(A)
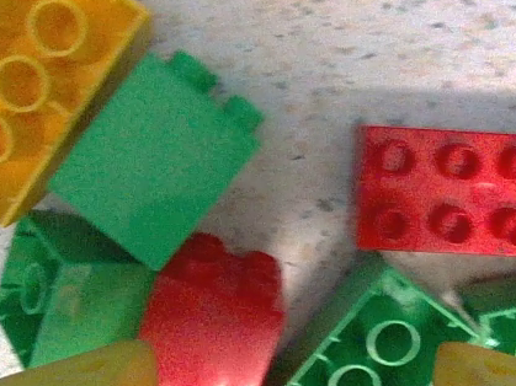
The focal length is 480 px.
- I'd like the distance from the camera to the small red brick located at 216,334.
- 11.4 centimeters
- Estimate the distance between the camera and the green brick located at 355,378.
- 13.0 centimeters
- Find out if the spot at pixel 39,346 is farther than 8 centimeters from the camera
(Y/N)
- Y
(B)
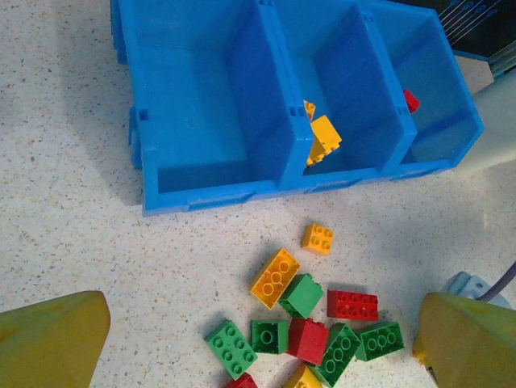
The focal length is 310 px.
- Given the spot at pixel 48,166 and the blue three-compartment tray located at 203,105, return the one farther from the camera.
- the blue three-compartment tray located at 203,105
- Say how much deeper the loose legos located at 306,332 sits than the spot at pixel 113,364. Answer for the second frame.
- 4.9 centimeters
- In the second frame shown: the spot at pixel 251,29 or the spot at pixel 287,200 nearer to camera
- the spot at pixel 251,29
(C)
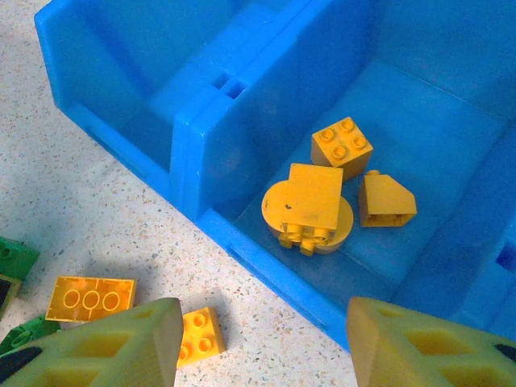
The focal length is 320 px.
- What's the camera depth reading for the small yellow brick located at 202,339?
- 20.9 centimeters
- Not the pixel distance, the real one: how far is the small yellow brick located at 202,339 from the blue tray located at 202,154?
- 12.5 centimeters
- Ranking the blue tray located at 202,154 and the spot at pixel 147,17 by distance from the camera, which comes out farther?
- the spot at pixel 147,17
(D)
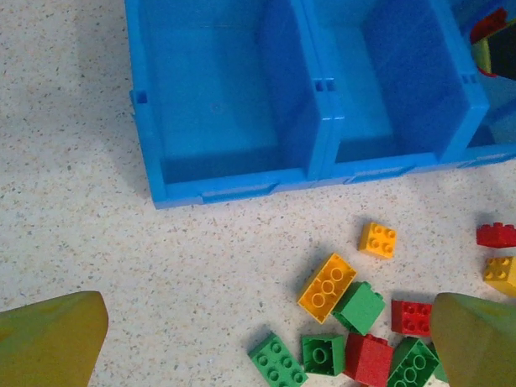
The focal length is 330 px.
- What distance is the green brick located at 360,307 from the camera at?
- 31.2 centimeters
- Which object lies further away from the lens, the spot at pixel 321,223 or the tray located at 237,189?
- the spot at pixel 321,223
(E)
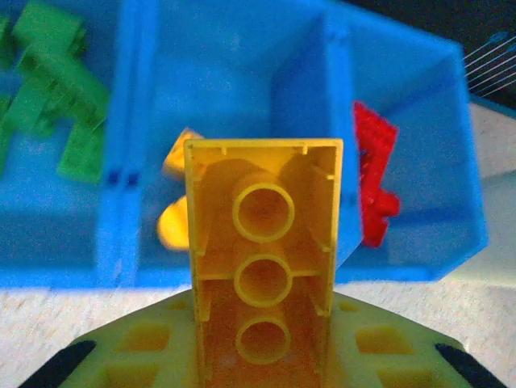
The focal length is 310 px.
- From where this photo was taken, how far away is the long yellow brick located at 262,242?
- 7.3 centimeters
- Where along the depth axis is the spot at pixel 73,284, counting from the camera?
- 20.5 centimeters
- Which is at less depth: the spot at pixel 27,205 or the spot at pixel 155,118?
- the spot at pixel 27,205
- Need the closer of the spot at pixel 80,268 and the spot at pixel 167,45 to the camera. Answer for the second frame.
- the spot at pixel 80,268
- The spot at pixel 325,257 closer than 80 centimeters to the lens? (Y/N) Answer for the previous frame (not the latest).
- Y
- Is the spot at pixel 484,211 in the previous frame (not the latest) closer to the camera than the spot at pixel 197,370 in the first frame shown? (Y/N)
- N
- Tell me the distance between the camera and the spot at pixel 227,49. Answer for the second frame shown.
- 41.9 centimeters
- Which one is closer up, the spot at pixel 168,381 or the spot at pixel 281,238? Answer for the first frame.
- the spot at pixel 168,381
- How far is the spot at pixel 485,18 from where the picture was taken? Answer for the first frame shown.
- 12.8 centimeters
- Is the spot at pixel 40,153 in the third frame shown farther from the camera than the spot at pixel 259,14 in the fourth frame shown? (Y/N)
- N
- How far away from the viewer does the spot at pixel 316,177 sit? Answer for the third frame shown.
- 19.1 centimeters
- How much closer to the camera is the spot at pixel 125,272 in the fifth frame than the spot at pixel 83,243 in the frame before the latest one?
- 11.2 centimeters
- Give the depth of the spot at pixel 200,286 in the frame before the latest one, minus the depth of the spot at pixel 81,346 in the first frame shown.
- 19.7 centimeters
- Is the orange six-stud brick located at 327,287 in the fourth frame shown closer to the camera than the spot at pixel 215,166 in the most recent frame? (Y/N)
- N
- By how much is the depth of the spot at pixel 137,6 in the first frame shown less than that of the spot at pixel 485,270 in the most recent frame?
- 22.6 centimeters
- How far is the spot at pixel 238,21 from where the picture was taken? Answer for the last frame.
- 27.0 centimeters
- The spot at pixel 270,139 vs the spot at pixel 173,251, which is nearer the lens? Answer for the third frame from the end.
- the spot at pixel 270,139
